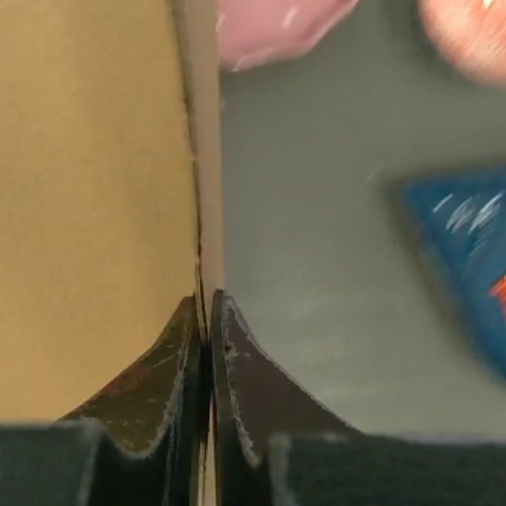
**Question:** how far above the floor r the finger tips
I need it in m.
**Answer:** 0.27m

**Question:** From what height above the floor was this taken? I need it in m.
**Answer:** 0.42m

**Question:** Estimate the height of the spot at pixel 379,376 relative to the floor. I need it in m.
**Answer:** 0.00m

